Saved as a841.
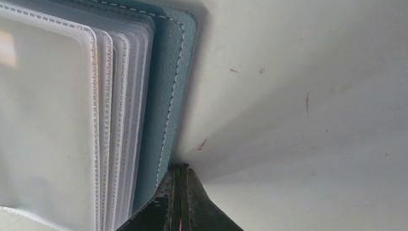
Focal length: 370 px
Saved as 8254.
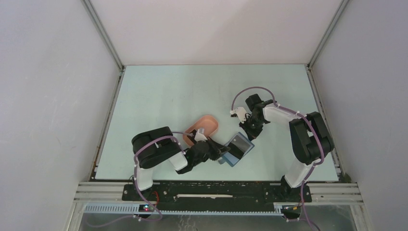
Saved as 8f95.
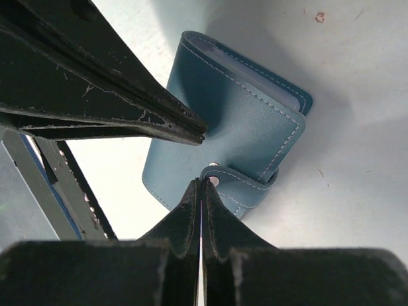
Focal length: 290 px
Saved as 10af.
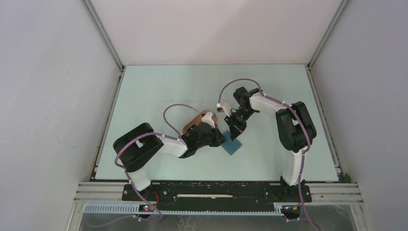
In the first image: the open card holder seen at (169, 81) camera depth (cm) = 12.3
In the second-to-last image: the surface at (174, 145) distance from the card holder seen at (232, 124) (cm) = 4.7
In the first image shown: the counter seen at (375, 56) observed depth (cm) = 11.3
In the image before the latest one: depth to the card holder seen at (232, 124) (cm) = 13.6
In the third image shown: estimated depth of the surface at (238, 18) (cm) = 13.8
